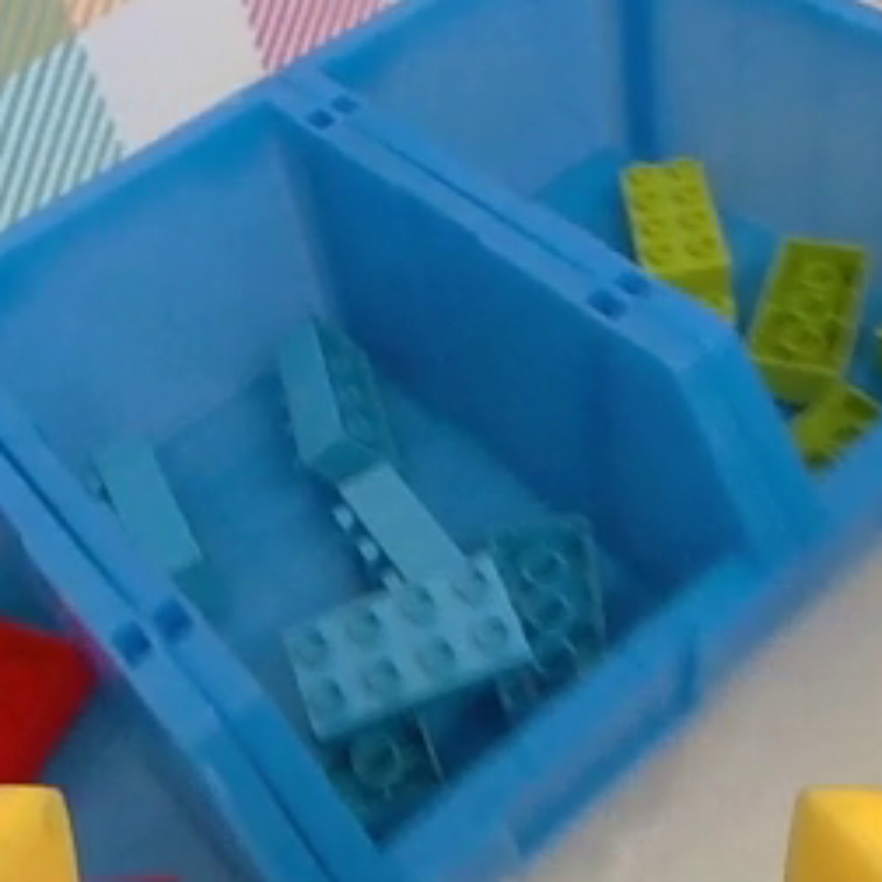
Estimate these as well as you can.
Q1. If you cut out the lime green brick at x=813, y=285 and the blue brick at x=404, y=649 and pasted them in a row keeping their left-to-right order, which would be leftmost, the blue brick at x=404, y=649 or the lime green brick at x=813, y=285? Format: JSON
A1. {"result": "the blue brick"}

Q2. In normalised coordinates running from -1 at the right edge to +1 at the left edge, is the lime green brick at x=813, y=285's horizontal coordinate positive or negative? Format: JSON
A2. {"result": "negative"}

